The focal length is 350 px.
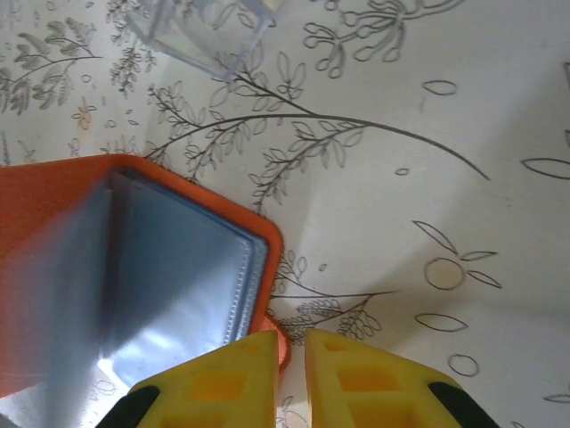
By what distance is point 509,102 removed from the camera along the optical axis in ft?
0.223

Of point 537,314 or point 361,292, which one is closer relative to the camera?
point 537,314

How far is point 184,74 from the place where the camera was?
0.113 meters

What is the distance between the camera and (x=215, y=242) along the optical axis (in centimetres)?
11.0

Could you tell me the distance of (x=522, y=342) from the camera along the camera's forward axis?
74mm

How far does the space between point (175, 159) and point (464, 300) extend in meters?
0.099

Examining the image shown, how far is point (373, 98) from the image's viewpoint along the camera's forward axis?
8.2cm

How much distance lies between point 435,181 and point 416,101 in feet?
0.060

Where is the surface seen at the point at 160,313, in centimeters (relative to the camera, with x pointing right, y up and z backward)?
(-4.9, -3.8, -13.3)

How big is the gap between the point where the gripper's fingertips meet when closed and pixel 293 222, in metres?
0.034

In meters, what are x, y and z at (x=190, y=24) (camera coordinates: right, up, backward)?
(-0.030, 0.059, -0.108)

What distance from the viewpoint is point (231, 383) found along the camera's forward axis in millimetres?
72

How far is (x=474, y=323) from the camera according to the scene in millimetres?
79

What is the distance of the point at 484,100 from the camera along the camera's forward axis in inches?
2.77

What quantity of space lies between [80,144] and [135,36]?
60mm

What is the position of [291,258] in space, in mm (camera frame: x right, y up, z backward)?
(1, -13, -103)

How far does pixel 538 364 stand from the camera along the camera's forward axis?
7.4cm

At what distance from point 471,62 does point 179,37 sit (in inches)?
3.44

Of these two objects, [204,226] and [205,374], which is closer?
[205,374]

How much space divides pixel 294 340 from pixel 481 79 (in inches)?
3.37

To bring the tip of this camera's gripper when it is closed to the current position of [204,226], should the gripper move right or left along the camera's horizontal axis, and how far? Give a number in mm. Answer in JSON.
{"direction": "left", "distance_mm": 28}

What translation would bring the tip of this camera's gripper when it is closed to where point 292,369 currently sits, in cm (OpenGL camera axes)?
(0.0, -1.4, -1.8)

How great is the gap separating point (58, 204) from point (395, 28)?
0.113 metres

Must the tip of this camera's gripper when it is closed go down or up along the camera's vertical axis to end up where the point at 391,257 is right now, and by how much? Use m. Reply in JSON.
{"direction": "up", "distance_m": 0.025}
